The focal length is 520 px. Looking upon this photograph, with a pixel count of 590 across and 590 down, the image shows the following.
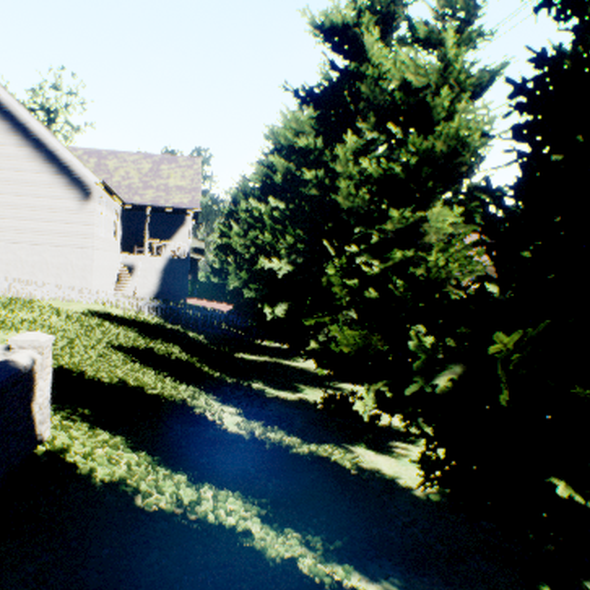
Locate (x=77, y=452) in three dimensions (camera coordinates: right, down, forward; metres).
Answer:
(-3.10, 2.23, 6.80)

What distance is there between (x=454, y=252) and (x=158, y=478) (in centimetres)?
818

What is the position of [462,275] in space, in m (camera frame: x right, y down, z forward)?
(3.46, -0.33, 11.95)

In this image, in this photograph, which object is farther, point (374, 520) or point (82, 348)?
point (82, 348)

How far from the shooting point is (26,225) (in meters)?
25.2

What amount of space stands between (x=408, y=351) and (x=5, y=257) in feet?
72.9

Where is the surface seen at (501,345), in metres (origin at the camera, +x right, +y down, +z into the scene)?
(1.76, 0.48, 4.87)

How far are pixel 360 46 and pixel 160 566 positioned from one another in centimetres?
1514

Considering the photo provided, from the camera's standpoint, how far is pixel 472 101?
11.4 metres

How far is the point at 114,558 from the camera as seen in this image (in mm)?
4202

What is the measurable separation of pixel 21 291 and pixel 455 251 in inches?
796

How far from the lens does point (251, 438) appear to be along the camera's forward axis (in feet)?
33.0

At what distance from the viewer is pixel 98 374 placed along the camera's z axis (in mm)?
11756

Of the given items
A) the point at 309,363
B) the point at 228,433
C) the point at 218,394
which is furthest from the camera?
the point at 309,363

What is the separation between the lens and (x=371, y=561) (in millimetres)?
5739

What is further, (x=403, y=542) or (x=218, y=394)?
(x=218, y=394)

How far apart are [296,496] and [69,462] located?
3.27 meters

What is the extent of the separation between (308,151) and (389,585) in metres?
13.0

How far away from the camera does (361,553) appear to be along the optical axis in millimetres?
5779

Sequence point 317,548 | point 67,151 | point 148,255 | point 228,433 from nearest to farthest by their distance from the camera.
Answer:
point 317,548 → point 228,433 → point 67,151 → point 148,255

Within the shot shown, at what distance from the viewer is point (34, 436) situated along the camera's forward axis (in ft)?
19.4

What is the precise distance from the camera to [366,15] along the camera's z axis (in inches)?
611

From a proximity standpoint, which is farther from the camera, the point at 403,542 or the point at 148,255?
the point at 148,255
